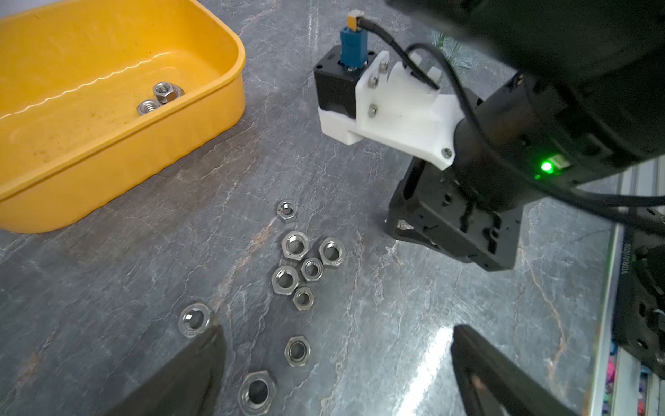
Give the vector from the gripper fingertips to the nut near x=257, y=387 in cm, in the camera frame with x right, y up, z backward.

(-5.7, -7.3, -7.4)

